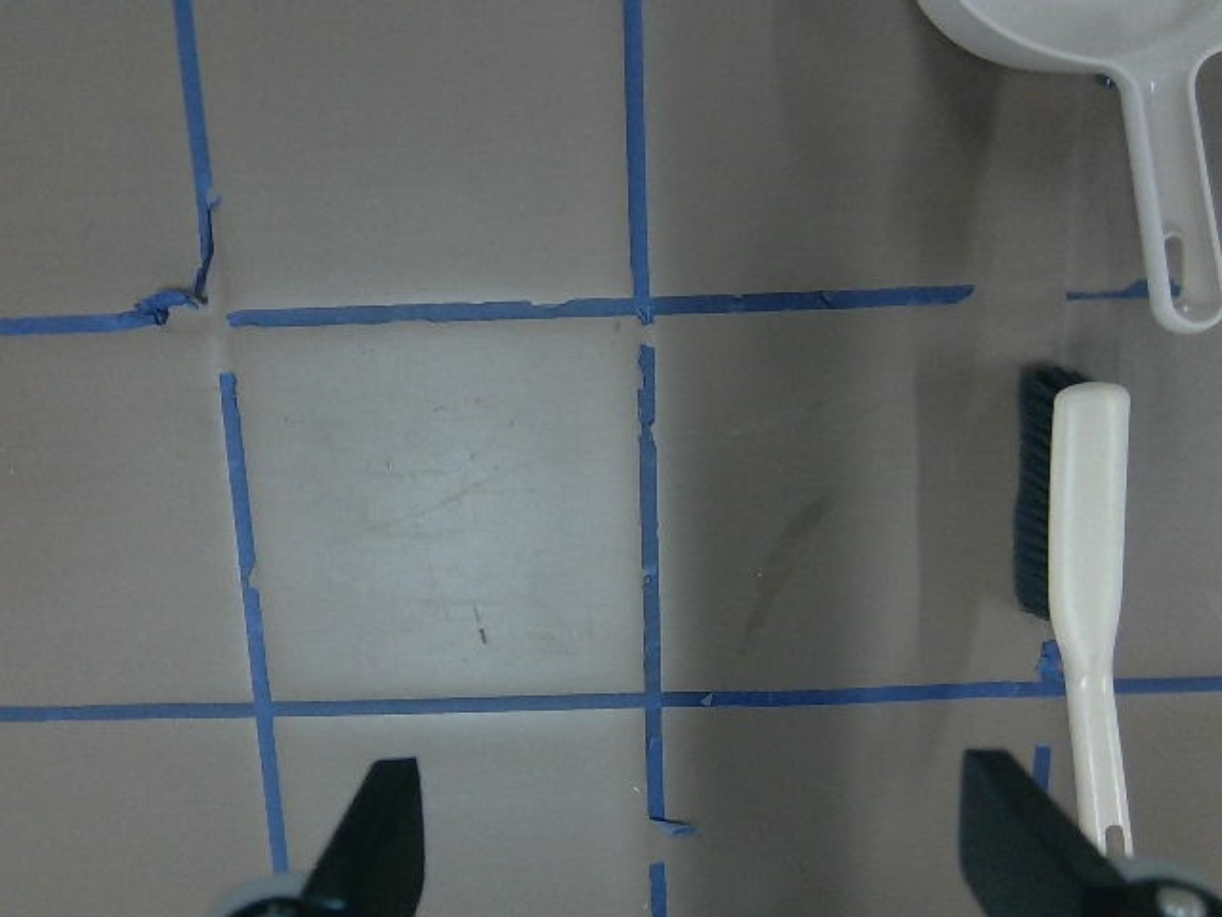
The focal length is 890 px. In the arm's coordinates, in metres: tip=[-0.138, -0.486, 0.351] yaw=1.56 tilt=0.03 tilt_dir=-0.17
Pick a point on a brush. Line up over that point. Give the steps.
Brush: at (1075, 419)
Spot straight below the gripper: (644, 471)
Offset right in the image: about 0.219 m
Offset up in the image: about 0.030 m
Image right, in the arm's axes = (cos(yaw), sin(yaw)) = (cos(1.56), sin(1.56)) = (0.011, 1.000)
Image up, in the arm's axes = (-sin(yaw), cos(yaw)) = (-1.000, 0.011)
Move = offset right * image right + offset up * image up = 0.219 * (0.011, 1.000) + 0.030 * (-1.000, 0.011) = (-0.028, 0.219) m
Target = tip + move = (-0.138, -0.486) + (-0.028, 0.219) = (-0.166, -0.267) m
Distance to move = sqrt((-0.028)^2 + 0.219^2) = 0.221 m
Lined up already (within 0.02 m)? 0.221 >= 0.02, so no
